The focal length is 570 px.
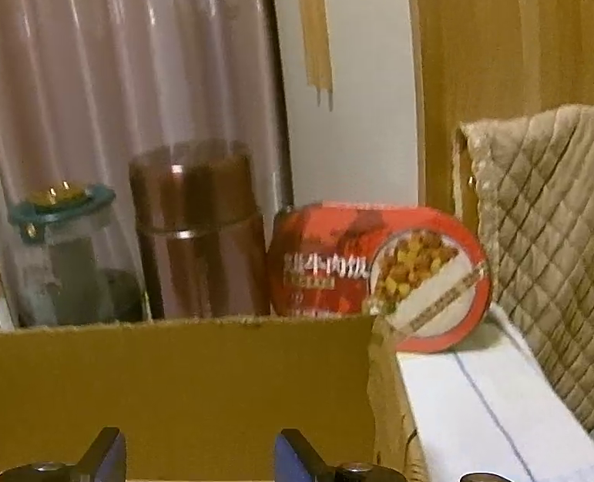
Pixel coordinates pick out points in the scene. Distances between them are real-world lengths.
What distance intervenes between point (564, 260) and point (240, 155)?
37.6cm

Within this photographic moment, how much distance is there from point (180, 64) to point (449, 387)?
41.79 inches

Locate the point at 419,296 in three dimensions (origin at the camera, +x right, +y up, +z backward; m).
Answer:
(0.110, -0.048, -0.504)

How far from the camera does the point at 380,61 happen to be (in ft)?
2.239

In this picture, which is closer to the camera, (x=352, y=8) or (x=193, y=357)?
(x=193, y=357)

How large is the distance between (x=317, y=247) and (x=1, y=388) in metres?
0.300

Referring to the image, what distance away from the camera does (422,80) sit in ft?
1.894

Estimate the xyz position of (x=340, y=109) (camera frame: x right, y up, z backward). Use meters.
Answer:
(0.072, 0.208, -0.898)

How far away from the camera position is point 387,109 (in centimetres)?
69.3

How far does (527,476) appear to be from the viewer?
0.360 m

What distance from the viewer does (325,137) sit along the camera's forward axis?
3.341 ft

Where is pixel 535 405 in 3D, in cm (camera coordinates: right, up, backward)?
(20.1, -12.8, -43.3)

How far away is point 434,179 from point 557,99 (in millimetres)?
185

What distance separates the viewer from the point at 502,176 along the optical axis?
1.851 feet

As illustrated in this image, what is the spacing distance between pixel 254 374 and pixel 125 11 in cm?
113.7

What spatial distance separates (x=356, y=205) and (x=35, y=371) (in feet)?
1.022

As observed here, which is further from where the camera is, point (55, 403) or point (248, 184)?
point (248, 184)

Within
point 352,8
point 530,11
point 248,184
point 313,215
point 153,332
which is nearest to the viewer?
point 153,332

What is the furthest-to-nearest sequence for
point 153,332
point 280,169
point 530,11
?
point 280,169, point 530,11, point 153,332

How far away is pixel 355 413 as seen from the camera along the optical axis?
347 mm

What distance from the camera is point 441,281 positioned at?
19.60 inches

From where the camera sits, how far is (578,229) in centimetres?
58.9

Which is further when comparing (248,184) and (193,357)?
(248,184)
